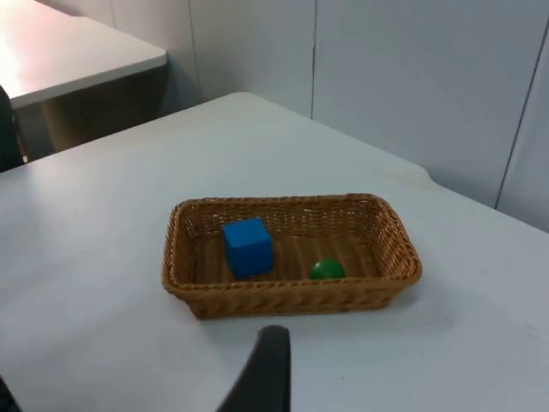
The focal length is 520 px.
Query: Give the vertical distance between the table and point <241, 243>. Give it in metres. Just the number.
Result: 0.067
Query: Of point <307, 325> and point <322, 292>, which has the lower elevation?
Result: point <307, 325>
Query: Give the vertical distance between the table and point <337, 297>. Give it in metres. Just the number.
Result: 0.040
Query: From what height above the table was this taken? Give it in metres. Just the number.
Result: 0.460
